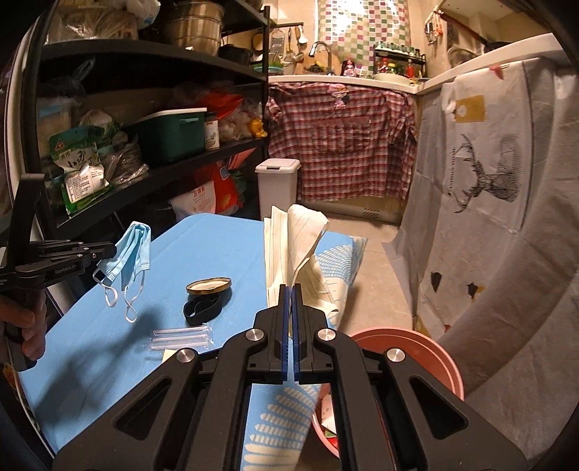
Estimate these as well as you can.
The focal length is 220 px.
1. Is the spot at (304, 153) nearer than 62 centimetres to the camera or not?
nope
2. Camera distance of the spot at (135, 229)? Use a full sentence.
The spot at (135, 229) lies at roughly 25.2 centimetres from the camera.
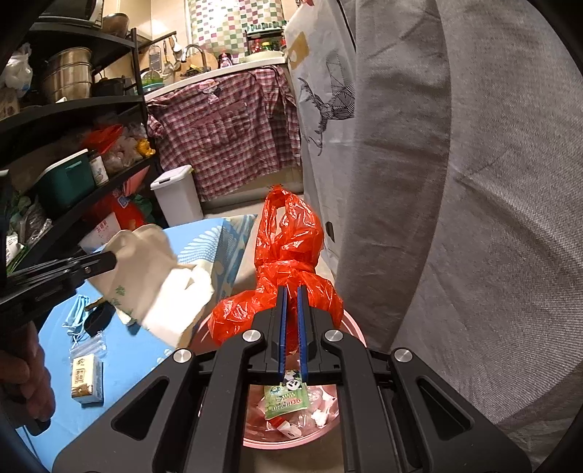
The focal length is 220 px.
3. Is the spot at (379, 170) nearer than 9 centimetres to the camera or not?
nope
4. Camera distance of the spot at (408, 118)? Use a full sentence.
The spot at (408, 118) lies at roughly 16.7 centimetres from the camera.
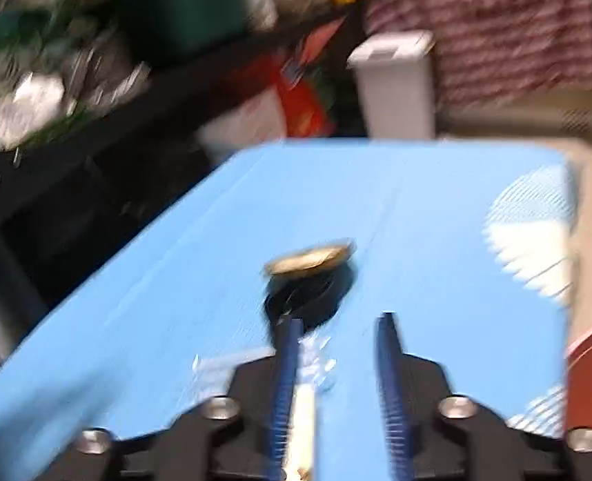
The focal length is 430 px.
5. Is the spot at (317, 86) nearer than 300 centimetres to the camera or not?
yep
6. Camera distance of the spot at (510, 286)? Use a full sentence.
The spot at (510, 286) lies at roughly 29.8 centimetres from the camera.
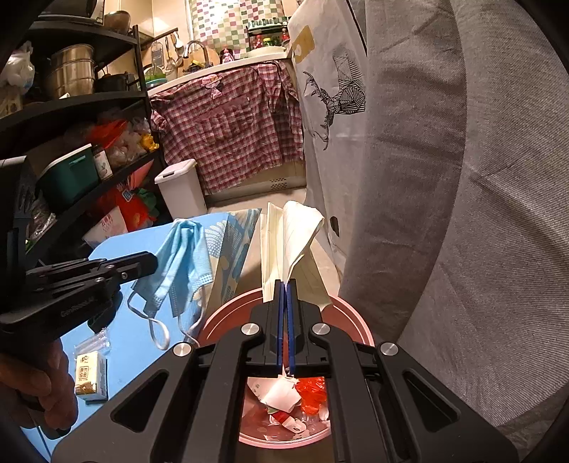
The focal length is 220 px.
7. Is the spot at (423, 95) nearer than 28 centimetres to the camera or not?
yep
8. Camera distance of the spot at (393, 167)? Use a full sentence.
The spot at (393, 167) lies at roughly 19.8 centimetres from the camera.
